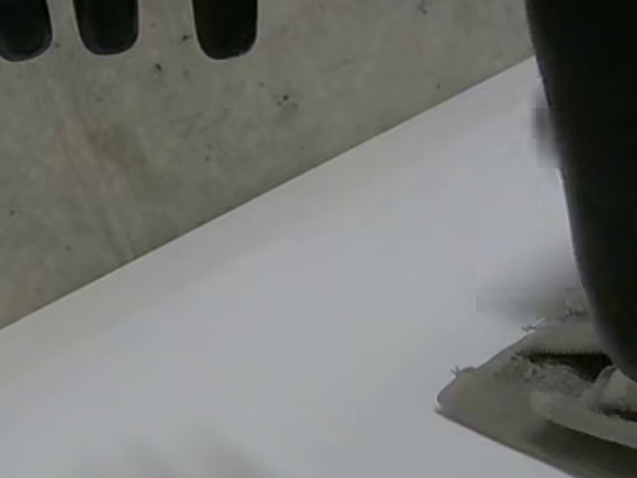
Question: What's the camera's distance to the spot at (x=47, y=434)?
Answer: 36.0 cm

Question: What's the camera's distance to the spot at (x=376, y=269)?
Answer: 44.1 cm

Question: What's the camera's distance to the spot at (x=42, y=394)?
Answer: 41.9 cm

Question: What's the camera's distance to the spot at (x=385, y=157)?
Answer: 69.8 cm

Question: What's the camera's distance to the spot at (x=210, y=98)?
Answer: 70.3 cm

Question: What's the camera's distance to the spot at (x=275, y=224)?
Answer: 61.6 cm

